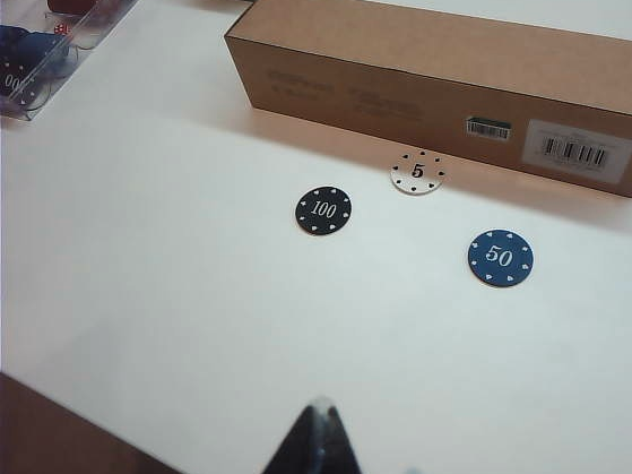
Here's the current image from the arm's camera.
1. From the middle of the image, which direction, left or right, should a sideways sweep go so that it reaches the border having never met the white chip at pixel (418, 172)?
Left.
2. Would recording the width of the white chip at pixel (418, 172) in place of the width of the box at pixel (577, 108) overestimate or underestimate the true width of the box at pixel (577, 108)?
Underestimate.
3. With the least rotation, the arm should get the box at pixel (577, 108) off the edge of the image. Should the camera yaw right or left?
Left.
4. Sliding the box at pixel (577, 108) straight sideways out of the frame, which way is the shorter trip, right or left?
Right.
